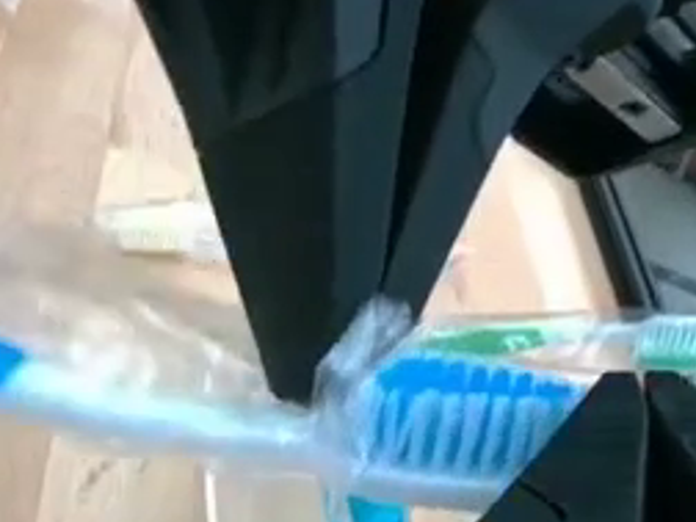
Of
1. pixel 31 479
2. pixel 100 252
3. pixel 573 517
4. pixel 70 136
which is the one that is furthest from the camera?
pixel 70 136

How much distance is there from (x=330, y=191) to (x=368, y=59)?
0.017 meters

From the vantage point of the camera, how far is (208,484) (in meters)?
0.321

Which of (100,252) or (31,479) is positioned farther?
(100,252)

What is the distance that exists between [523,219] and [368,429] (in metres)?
0.442

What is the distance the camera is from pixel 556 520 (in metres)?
0.066

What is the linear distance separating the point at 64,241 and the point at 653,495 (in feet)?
1.009

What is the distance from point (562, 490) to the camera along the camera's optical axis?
71 mm

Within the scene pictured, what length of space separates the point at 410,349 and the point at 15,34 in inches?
13.98

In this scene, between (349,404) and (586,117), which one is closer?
(349,404)

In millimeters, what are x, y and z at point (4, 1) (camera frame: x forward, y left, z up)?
(430, 146, 113)

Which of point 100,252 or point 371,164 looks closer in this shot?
point 371,164

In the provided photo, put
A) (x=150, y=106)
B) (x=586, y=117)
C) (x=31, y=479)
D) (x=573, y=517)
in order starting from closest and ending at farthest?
(x=573, y=517)
(x=586, y=117)
(x=31, y=479)
(x=150, y=106)

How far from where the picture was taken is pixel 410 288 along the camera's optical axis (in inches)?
4.57

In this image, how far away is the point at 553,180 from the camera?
0.592 m

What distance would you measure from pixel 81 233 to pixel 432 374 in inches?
11.00

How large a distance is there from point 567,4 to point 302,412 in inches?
2.72

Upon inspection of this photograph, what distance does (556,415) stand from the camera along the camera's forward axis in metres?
0.104

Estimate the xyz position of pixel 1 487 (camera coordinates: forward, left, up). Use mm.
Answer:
(290, 98, -66)

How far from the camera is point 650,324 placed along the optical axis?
0.258m

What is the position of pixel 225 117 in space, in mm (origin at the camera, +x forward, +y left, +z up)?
(121, 15, 18)

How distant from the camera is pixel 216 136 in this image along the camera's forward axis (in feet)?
0.399

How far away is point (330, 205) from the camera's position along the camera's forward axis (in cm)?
10.8
